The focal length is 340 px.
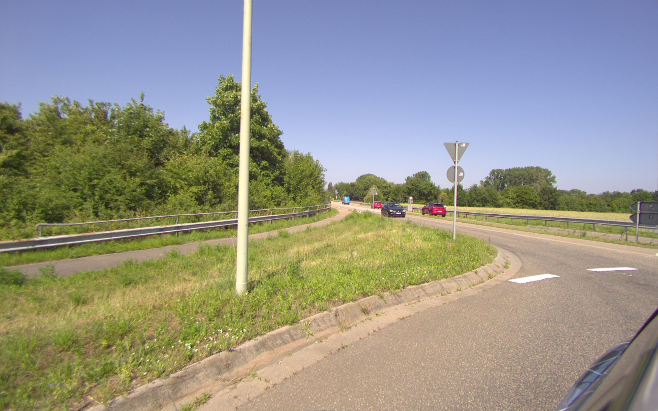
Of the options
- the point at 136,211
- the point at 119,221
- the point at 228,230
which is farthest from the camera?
the point at 228,230

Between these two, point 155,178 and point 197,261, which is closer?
point 197,261

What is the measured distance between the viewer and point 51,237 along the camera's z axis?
996cm

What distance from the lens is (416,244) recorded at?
1053 centimetres

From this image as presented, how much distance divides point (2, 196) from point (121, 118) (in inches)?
326

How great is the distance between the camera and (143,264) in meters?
8.78

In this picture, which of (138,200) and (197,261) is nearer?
(197,261)

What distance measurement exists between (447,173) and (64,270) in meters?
11.2

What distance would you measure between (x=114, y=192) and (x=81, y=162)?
5.37 ft

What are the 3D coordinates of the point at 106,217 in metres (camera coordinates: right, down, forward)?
(-8.78, 0.63, 13.71)

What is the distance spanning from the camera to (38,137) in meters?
16.0

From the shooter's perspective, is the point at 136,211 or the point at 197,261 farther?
the point at 136,211

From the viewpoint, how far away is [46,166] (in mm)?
15203

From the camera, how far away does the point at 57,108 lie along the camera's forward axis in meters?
18.0

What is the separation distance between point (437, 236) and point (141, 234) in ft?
35.1

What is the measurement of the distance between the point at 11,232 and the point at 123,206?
4996 mm

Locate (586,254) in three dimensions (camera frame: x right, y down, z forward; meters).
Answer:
(8.17, 1.59, 10.62)

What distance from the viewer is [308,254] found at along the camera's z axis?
10.5m

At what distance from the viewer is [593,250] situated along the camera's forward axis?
1170 centimetres

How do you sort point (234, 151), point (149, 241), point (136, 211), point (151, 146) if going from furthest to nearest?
point (234, 151)
point (151, 146)
point (136, 211)
point (149, 241)

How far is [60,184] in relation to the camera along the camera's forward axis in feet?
45.4

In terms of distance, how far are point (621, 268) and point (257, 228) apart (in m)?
14.9

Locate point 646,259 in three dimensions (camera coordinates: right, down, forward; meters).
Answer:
(9.11, 1.59, 9.62)
